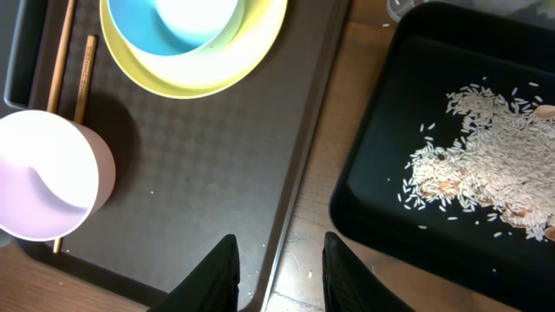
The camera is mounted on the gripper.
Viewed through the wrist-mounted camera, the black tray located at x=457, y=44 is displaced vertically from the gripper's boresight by 6 cm up.
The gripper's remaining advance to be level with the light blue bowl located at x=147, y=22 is 22 cm.
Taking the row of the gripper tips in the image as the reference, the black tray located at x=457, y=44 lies above it.
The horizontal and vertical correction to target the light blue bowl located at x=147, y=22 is 12 cm to the left and 7 cm up.
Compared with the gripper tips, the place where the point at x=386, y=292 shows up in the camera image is lower.
